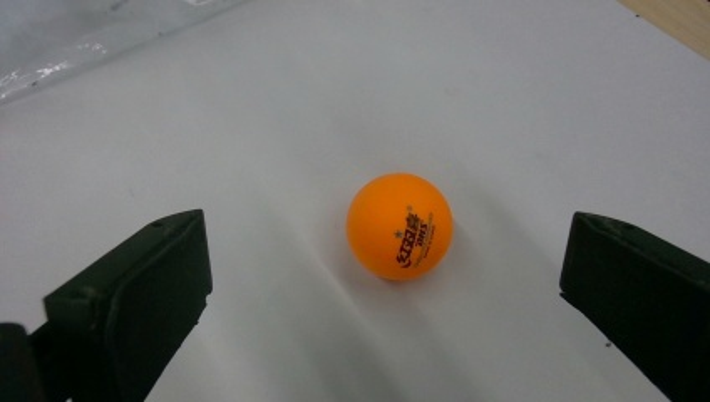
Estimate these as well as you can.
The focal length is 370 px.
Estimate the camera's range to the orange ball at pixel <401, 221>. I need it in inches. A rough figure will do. ~5 in
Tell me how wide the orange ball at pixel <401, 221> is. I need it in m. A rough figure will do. ~0.04 m
